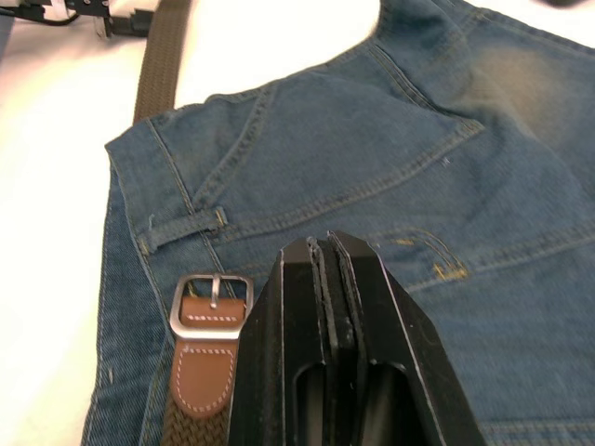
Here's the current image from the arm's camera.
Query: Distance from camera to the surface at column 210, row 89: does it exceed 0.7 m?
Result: no
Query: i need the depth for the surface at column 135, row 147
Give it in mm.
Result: 277 mm
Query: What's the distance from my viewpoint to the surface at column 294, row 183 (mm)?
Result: 263 mm
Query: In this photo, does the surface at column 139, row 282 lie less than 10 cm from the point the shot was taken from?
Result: no
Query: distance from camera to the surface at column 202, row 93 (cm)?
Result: 32.2 cm
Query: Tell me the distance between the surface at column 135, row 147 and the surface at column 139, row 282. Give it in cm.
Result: 11.1 cm
